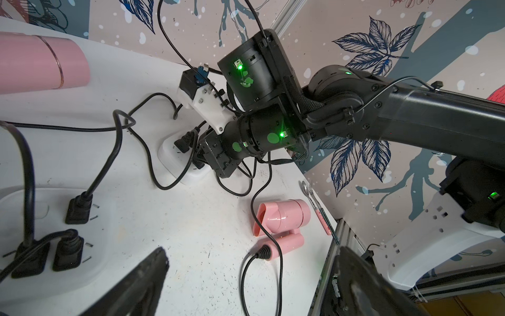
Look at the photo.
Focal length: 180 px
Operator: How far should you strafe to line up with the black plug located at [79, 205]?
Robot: Around 17.8 cm to the left.
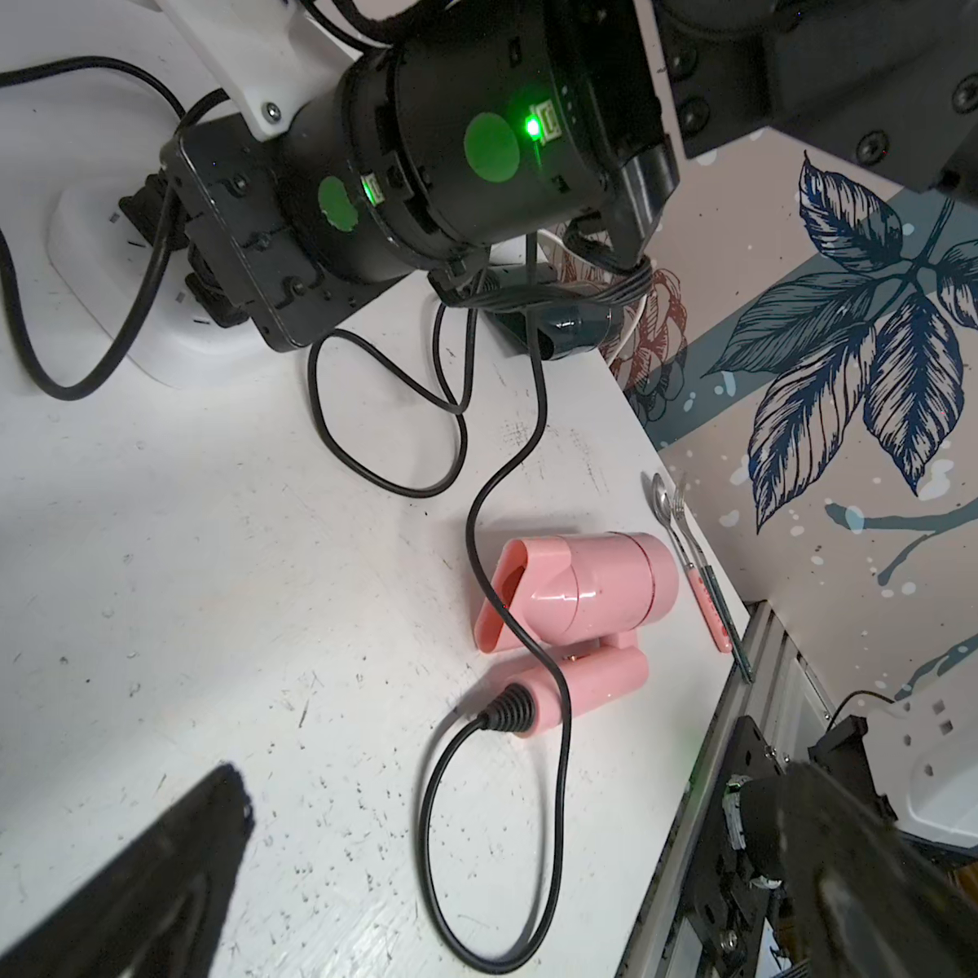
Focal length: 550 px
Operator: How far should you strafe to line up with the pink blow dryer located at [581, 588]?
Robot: Around 4.3 cm to the right.
